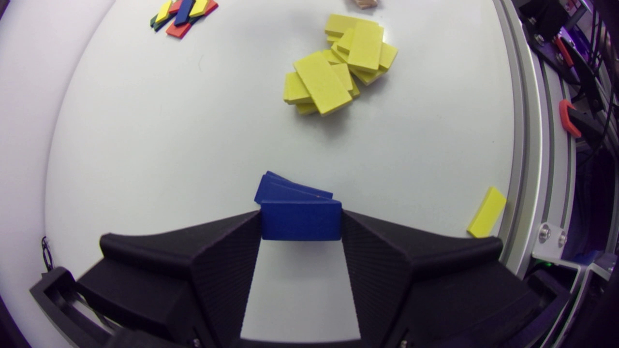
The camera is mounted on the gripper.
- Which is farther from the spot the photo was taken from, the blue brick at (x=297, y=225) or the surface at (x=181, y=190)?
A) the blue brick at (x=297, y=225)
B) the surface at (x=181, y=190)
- B) the surface at (x=181, y=190)
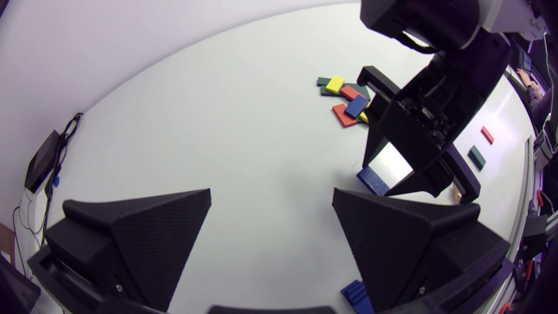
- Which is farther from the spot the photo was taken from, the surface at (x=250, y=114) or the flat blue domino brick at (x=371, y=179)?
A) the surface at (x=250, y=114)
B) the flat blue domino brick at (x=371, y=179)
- A) the surface at (x=250, y=114)
